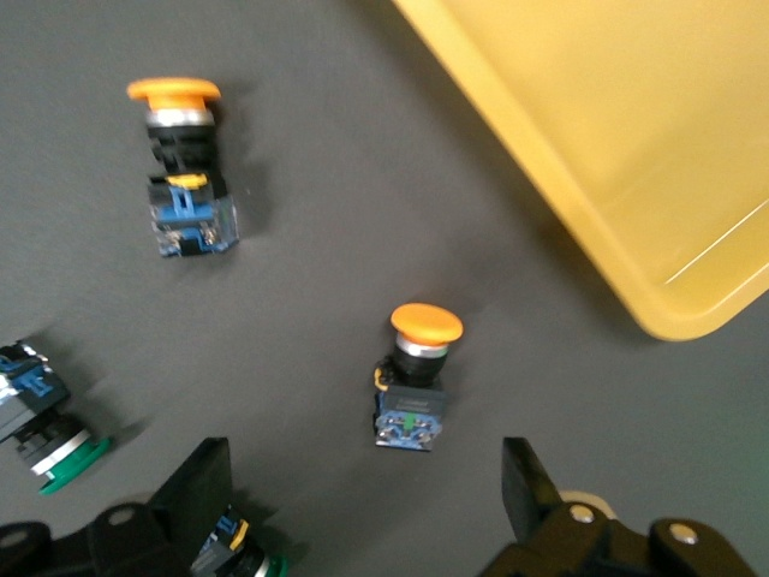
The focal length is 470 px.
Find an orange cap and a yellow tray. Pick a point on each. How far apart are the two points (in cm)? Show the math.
Orange cap: at (428, 325), depth ~ 25.0 cm
Yellow tray: at (629, 107), depth ~ 24.7 cm
Offset in the image plane ~ 15.8 cm
Depth offset = 25.0 - 24.7 = 0.3 cm
Distance = sqrt(offset in the image plane**2 + depth offset**2) = sqrt(15.8**2 + 0.3**2) = 15.8 cm
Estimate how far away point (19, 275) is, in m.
0.244
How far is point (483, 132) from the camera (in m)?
0.246
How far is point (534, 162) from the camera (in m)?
0.221
